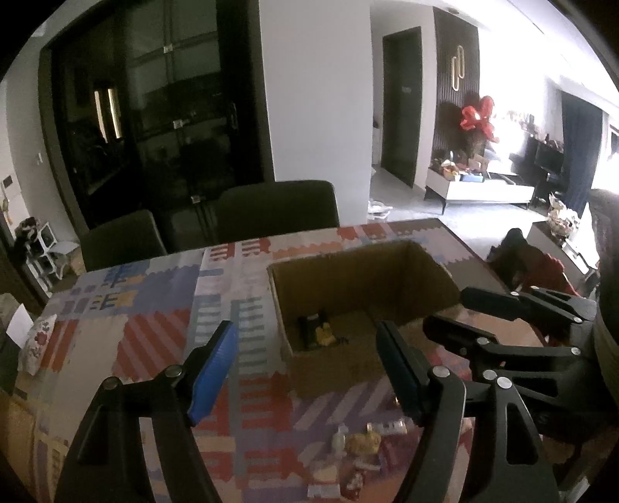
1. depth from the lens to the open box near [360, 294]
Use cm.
40.4
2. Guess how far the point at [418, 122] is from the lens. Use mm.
2219
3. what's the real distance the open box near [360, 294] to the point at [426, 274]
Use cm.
12.2
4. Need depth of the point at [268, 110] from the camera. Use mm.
1047
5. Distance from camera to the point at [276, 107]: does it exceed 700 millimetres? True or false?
True
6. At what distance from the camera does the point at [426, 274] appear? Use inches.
13.1
